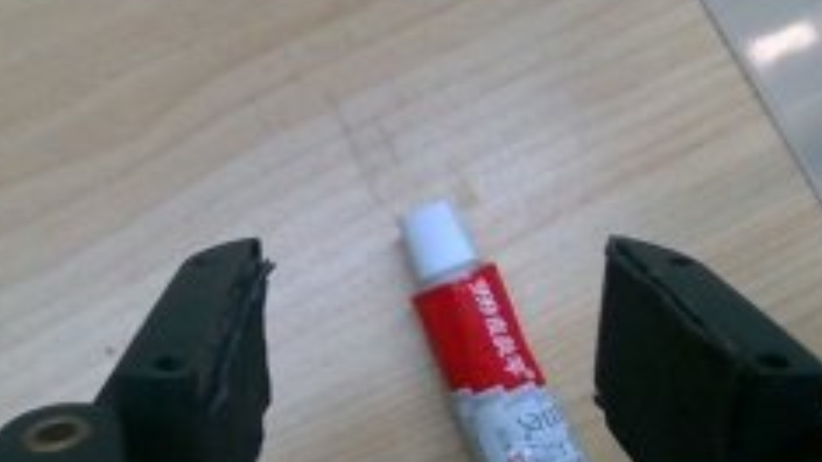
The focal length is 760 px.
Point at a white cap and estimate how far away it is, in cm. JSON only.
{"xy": [438, 246], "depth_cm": 17.6}
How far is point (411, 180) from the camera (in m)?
0.194
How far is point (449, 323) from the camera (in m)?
0.170
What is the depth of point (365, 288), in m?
0.189
